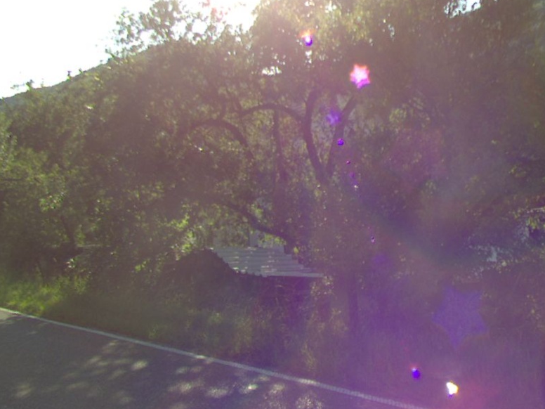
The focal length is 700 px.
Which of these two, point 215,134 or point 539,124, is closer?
point 539,124

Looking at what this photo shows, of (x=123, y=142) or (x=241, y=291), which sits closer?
(x=241, y=291)

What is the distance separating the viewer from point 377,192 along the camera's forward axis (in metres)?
9.38

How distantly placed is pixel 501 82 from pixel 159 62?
7.79 m

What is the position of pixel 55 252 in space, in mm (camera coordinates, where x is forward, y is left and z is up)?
(18287, 5328, -1164)

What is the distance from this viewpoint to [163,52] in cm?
1353

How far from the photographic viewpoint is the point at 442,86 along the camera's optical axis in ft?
23.7

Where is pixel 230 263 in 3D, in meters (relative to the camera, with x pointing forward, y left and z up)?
(12.25, 0.69, -0.99)

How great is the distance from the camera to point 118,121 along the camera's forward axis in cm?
1287

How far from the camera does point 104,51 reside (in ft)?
43.3

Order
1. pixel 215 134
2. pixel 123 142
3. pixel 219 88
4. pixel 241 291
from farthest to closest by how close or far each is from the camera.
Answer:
pixel 215 134, pixel 219 88, pixel 123 142, pixel 241 291

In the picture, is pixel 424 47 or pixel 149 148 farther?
pixel 149 148

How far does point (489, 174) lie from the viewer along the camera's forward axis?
641 centimetres

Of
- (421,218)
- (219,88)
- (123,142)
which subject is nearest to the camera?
(421,218)

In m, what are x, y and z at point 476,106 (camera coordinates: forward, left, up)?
(7.03, -2.11, 0.99)

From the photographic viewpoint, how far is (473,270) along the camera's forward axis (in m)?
7.82

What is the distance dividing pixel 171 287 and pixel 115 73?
5.00m

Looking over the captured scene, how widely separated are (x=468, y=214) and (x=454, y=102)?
1.69 m

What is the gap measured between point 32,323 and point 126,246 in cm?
441

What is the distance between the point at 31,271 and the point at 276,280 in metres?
8.38

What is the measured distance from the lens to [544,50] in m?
6.91

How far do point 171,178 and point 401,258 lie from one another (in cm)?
573

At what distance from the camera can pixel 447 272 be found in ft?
24.6
